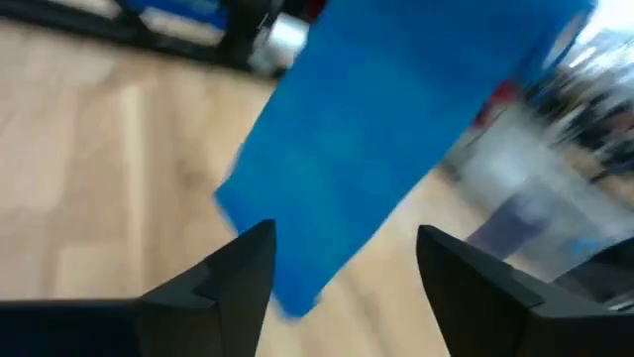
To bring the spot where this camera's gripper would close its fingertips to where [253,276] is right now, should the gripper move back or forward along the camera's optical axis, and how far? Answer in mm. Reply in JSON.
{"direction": "back", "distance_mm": 31}

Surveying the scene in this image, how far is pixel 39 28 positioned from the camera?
0.404 metres

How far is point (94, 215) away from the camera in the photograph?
0.255 meters

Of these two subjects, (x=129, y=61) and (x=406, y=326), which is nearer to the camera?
(x=406, y=326)

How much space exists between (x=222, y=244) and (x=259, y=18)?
397 mm

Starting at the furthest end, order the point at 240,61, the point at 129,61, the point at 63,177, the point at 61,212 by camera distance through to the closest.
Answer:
1. the point at 240,61
2. the point at 129,61
3. the point at 63,177
4. the point at 61,212

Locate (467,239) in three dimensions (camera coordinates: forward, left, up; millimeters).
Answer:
(440, -203, -82)

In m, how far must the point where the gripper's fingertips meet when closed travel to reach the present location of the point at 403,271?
0.283

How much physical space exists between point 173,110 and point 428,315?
38.1cm

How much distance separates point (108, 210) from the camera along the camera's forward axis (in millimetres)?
263

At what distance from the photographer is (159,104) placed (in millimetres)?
401

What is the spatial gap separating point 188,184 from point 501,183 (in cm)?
36.9

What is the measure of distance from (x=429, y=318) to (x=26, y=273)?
1.105 ft

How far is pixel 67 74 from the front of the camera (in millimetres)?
366

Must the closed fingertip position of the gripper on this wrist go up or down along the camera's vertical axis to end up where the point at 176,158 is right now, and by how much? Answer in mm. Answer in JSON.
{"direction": "up", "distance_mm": 42}

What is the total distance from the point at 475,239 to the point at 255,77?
0.442 metres

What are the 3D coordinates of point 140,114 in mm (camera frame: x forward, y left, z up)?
(370, 208, 76)

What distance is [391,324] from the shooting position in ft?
0.991

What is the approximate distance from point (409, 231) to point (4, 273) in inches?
15.48

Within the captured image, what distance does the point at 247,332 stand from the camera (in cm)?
7.6

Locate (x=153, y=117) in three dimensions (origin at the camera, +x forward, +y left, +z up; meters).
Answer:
(0.376, 0.196, 0.073)

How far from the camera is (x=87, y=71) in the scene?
386mm

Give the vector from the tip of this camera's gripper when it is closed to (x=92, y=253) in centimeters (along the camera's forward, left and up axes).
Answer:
(12.4, 17.7, -3.5)

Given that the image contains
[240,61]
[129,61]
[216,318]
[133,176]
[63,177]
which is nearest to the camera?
[216,318]

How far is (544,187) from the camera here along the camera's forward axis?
372 millimetres

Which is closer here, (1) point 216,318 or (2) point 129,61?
(1) point 216,318
